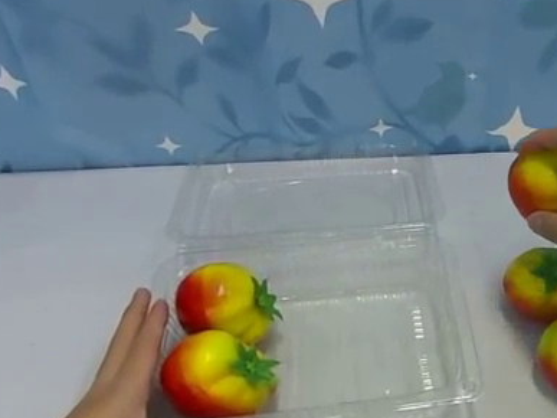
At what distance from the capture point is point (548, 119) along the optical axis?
0.67 m

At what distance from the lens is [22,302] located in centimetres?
61.0

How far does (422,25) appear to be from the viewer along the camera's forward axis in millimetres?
619

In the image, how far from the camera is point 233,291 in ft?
1.70

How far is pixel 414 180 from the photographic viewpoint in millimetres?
691

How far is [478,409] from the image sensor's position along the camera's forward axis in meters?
0.48

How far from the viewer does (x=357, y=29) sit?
0.63 metres

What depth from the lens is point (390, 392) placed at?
502mm

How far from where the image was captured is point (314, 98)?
690 millimetres
